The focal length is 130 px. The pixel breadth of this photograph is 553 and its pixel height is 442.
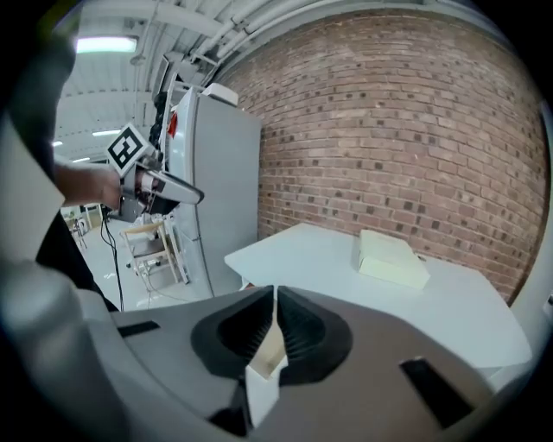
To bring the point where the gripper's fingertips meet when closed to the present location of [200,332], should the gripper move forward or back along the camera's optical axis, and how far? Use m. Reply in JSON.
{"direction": "back", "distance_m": 0.065}

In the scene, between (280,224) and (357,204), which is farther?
(280,224)

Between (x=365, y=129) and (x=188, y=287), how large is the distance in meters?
1.912

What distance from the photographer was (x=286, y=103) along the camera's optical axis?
77.1cm

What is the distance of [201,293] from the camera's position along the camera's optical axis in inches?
36.98

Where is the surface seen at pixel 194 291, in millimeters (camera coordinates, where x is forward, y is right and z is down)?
(1074, -821, 703)

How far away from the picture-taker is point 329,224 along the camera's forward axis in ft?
2.620

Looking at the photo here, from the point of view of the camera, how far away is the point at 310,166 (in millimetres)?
793

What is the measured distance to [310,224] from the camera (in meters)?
0.882

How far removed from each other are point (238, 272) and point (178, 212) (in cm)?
76.1

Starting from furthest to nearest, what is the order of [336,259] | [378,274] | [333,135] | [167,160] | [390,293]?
[167,160], [333,135], [336,259], [378,274], [390,293]

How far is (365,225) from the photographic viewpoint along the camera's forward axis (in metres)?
0.664

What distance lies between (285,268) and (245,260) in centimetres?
14.5

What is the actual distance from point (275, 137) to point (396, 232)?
3.365 feet

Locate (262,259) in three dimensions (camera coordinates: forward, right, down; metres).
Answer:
(0.464, -0.056, 0.142)

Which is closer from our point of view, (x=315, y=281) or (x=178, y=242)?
(x=315, y=281)

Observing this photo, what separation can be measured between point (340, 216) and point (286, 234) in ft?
1.149

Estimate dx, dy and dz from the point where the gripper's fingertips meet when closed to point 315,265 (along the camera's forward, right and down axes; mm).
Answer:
(331, 142, 105)

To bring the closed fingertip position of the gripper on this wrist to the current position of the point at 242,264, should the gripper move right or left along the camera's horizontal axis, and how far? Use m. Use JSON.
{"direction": "left", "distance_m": 0.113}

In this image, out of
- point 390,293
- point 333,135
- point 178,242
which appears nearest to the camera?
point 390,293

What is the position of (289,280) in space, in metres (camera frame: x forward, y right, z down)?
(0.362, 0.034, 0.177)

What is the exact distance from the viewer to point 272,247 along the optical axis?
21.83 inches

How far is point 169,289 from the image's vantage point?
1.017 meters

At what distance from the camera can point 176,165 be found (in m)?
0.646

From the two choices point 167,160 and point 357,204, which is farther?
point 167,160

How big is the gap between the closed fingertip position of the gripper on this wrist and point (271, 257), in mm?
380

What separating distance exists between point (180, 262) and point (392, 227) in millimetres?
1732
